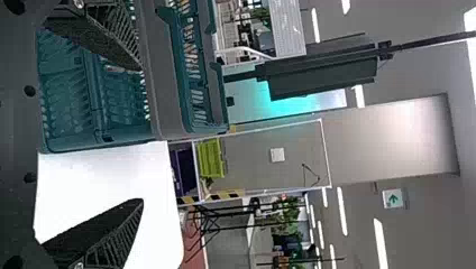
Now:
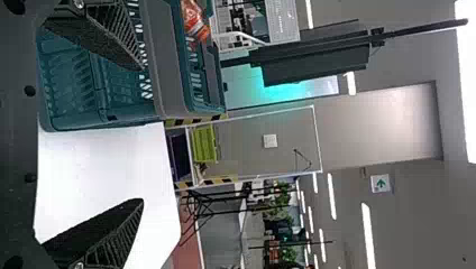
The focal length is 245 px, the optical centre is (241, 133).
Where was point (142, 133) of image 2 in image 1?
[144, 151]
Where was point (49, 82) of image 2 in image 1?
[47, 103]
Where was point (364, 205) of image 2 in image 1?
[376, 221]
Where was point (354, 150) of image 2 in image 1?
[364, 164]
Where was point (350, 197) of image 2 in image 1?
[362, 213]
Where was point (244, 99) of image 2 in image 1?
[250, 112]
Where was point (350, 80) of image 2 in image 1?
[359, 93]
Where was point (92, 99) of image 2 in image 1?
[89, 119]
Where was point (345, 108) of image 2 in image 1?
[353, 121]
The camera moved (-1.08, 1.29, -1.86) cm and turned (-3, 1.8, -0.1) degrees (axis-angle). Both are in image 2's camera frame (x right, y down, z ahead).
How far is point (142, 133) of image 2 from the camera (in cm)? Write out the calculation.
Match in image 1: (144, 151)
Lens distortion: small
Corrected for the turn = (144, 151) rotated by (3, -1.8, 0.1) degrees = (135, 138)
Parallax in x = 135 - 142 = -7 px, too small to triangulate
Depth ≈ 69.7 cm
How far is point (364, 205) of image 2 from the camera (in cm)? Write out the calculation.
Match in image 1: (376, 221)
Lens distortion: small
Corrected for the turn = (376, 221) rotated by (3, -1.8, 0.1) degrees = (364, 206)
Parallax in y = 206 - 205 = 1 px, too small to triangulate
Depth ≈ 431.0 cm
